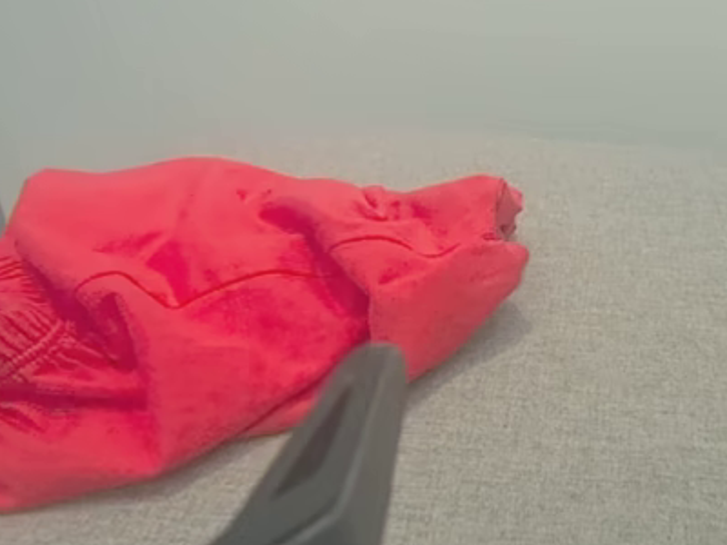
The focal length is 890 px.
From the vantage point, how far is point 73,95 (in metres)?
0.961

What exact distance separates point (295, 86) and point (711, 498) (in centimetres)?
70.2

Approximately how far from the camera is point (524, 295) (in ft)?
1.078

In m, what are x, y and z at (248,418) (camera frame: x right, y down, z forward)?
(-0.032, 0.043, 0.273)

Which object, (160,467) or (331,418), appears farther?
(160,467)

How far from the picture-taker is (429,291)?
277 mm

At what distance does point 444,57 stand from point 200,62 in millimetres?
231

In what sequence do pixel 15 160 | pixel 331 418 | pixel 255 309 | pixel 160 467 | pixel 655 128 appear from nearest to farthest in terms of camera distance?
1. pixel 331 418
2. pixel 160 467
3. pixel 255 309
4. pixel 655 128
5. pixel 15 160

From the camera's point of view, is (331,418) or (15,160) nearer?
(331,418)

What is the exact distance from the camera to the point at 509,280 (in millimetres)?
290

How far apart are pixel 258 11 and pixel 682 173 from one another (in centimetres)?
51.8

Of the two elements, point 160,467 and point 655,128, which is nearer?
point 160,467

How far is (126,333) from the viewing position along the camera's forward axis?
0.922 feet

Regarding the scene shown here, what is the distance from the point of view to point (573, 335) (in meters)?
0.304

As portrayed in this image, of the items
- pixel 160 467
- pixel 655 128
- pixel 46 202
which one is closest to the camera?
pixel 160 467

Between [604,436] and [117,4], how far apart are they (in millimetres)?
756

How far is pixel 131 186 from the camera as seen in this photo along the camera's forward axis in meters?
0.343

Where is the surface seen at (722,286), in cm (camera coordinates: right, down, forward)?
(13.4, 0.5, 32.1)

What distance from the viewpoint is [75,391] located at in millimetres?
275

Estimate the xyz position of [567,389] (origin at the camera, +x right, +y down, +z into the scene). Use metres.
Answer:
(0.064, 0.037, 0.278)

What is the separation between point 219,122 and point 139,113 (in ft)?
0.272

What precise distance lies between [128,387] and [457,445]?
0.095 metres

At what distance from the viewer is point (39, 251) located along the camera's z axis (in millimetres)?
308
